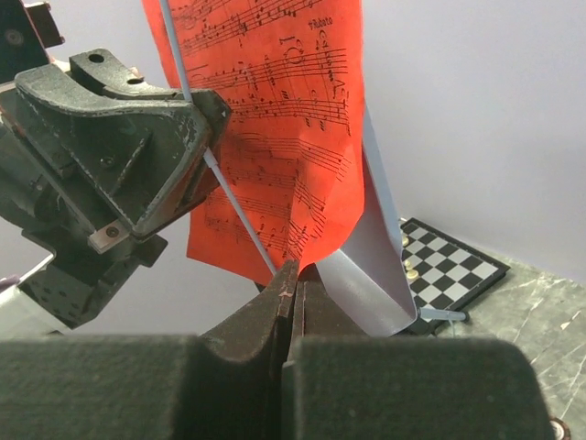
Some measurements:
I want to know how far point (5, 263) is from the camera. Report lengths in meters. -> About 0.75 meters.
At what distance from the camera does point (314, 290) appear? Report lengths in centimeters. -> About 11 centimeters.
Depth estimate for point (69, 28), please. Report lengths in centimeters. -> About 71 centimeters.
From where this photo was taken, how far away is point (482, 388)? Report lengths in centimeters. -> About 3 centimeters.
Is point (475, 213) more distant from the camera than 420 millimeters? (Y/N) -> Y.
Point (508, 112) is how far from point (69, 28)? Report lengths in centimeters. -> About 75 centimeters.
